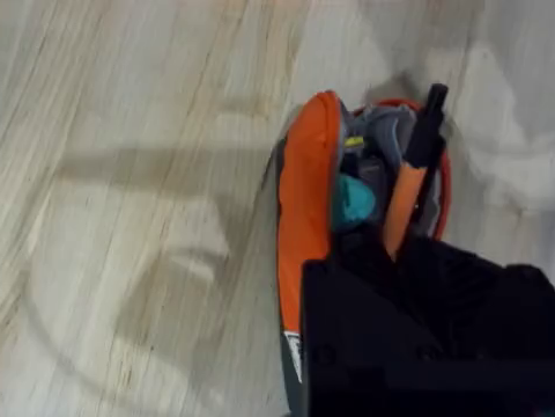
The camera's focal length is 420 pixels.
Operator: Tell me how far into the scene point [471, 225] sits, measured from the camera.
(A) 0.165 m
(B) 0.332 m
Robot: B
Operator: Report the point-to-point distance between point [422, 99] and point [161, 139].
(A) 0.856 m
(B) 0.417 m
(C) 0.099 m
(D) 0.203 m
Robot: D
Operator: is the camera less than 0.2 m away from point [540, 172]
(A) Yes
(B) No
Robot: B
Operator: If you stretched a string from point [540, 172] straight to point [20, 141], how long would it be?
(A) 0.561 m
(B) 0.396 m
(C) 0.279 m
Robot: B
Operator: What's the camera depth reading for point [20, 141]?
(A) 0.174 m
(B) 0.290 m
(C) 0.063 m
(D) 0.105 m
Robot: B
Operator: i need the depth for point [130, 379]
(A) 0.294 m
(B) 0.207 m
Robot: A
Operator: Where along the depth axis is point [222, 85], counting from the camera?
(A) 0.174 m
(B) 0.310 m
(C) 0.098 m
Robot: B
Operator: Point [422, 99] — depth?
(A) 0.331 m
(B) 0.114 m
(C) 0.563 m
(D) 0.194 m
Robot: A
